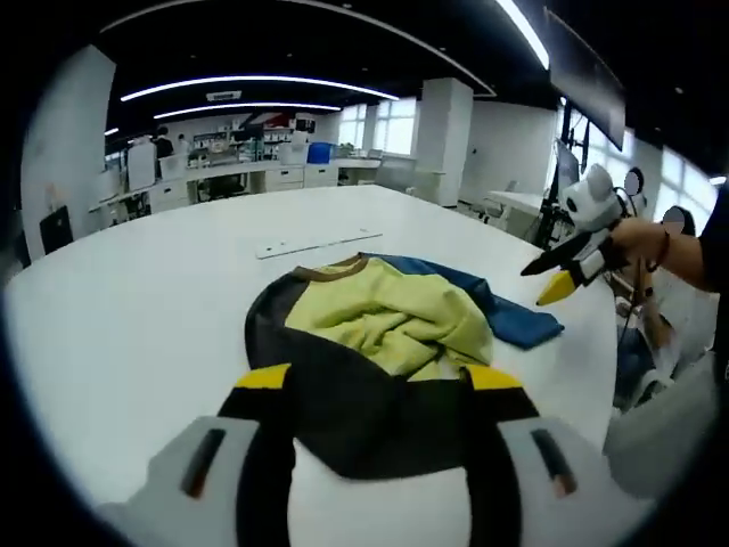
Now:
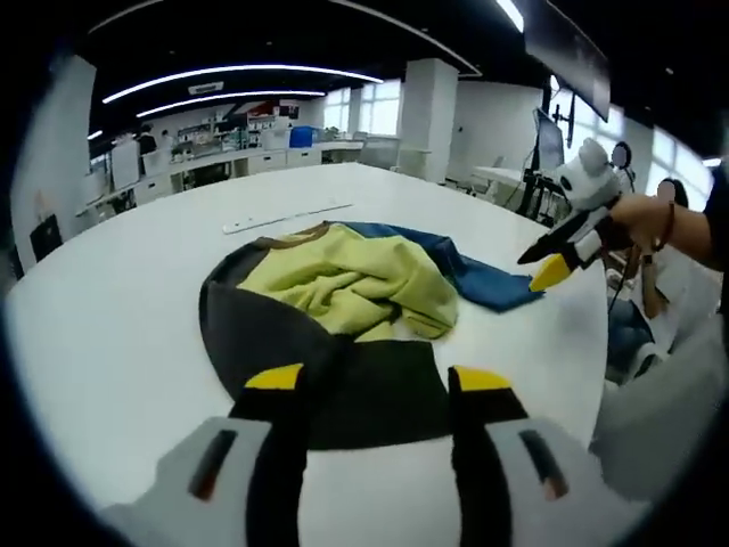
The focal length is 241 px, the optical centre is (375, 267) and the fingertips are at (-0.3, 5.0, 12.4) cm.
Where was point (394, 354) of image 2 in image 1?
[443, 392]
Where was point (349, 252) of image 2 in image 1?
[393, 291]
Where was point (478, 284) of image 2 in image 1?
[509, 323]
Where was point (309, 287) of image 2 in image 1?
[358, 326]
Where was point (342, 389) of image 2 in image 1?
[398, 425]
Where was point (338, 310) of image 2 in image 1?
[392, 351]
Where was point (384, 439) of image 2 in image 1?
[422, 468]
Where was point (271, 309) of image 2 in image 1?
[325, 349]
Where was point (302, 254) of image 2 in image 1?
[346, 290]
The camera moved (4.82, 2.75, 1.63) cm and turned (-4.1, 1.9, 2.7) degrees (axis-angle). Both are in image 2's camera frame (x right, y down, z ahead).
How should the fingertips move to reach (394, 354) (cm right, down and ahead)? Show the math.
Match in image 1: (443, 392)
Lens distortion: too large to triangulate
Estimated depth ≈ 19.5 cm
Right of the camera ≈ 1.6 cm
Down from the camera ≈ 7.5 cm
Offset = (right, down, depth) − fingertips = (1.6, 7.5, 19.5) − (-0.3, 5.0, 12.4) = (1.9, 2.5, 7.1) cm
Would the fingertips close on that exact spot? no
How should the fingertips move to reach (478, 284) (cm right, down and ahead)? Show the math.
Match in image 1: (509, 323)
Lens distortion: too large to triangulate
Estimated depth ≈ 29.6 cm
Right of the camera ≈ 13.7 cm
Down from the camera ≈ 2.2 cm
Offset = (right, down, depth) − fingertips = (13.7, 2.2, 29.6) − (-0.3, 5.0, 12.4) = (14.0, -2.8, 17.2) cm
Would the fingertips close on that exact spot? no
